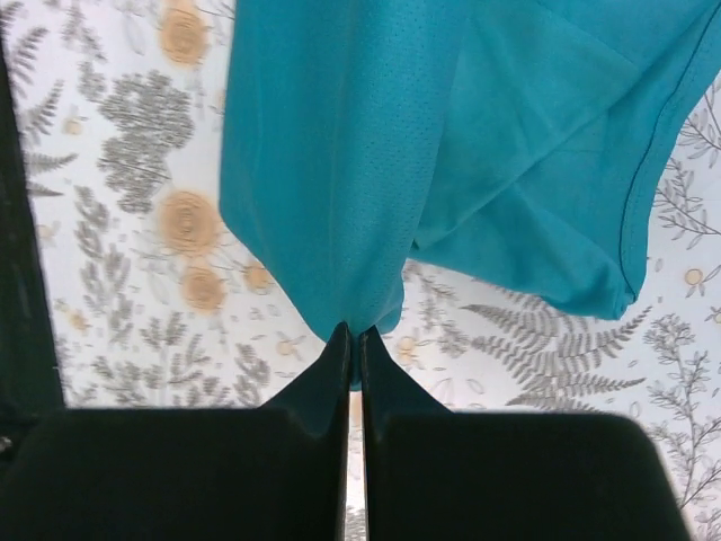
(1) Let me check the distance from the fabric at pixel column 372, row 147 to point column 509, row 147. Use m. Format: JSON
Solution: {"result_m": 0.124}
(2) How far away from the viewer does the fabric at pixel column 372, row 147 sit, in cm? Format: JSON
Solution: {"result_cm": 13.5}
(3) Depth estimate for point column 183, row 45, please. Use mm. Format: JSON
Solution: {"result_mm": 248}
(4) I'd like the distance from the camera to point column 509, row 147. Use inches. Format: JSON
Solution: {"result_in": 9.1}
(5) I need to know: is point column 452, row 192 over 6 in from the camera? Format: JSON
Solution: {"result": true}
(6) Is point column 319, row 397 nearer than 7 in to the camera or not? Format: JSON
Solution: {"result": true}
